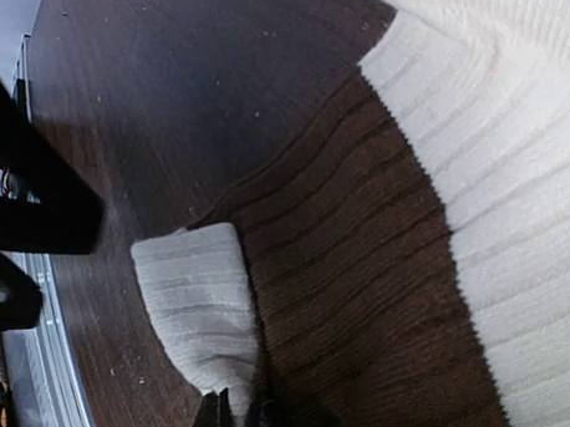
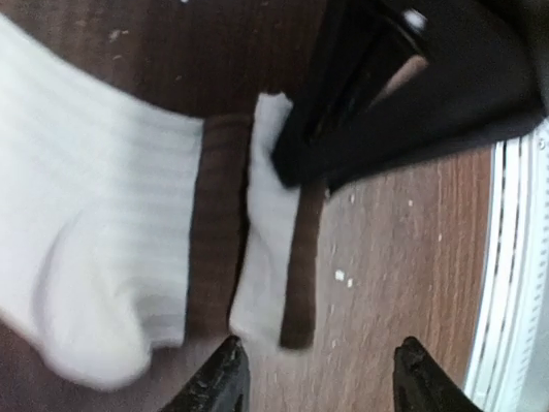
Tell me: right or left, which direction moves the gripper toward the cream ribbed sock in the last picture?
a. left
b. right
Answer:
a. left
